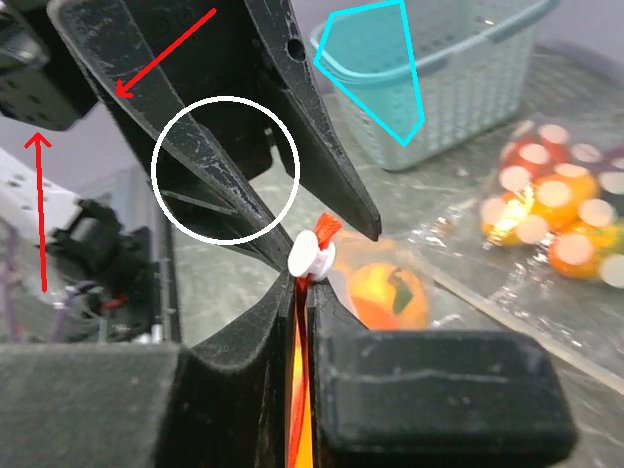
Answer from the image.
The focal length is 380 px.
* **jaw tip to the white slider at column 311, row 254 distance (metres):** 0.025
